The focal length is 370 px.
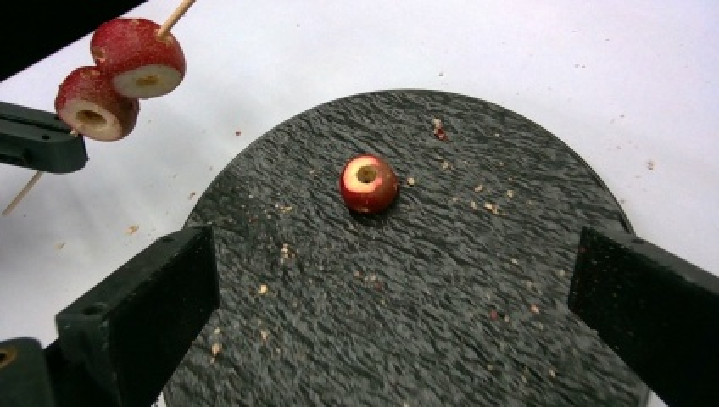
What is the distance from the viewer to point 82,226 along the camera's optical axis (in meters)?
0.241

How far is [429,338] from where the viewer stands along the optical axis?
155 mm

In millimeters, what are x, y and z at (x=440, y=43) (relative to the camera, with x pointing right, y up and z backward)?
(59, 115, -264)

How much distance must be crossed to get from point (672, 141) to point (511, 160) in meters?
0.088

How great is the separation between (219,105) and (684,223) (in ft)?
0.947

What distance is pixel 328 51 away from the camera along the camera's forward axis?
284 millimetres

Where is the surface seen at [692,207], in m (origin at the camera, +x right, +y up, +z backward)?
(0.156, -0.002, -0.171)

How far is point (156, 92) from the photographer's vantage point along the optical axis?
0.154m

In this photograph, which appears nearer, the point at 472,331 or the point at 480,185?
the point at 472,331

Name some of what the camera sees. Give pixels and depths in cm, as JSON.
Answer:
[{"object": "plate", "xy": [441, 278], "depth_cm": 16.7}]

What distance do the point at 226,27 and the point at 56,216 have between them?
0.677 ft

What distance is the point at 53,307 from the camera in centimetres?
21.1

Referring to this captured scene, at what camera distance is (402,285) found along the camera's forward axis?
0.556 ft

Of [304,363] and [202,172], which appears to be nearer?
[304,363]

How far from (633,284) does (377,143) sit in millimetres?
151

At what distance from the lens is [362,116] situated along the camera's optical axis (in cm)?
21.5

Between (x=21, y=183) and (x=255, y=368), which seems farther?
(x=21, y=183)

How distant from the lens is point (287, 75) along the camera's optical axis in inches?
11.01
